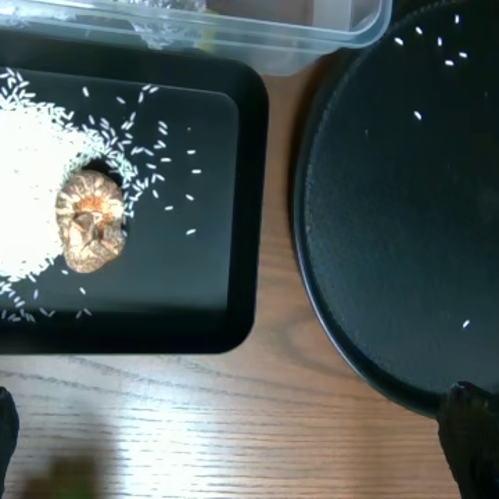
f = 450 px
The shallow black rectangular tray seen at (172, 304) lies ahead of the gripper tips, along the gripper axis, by twenty centimetres.
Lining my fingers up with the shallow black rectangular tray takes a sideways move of four centimetres to the left.
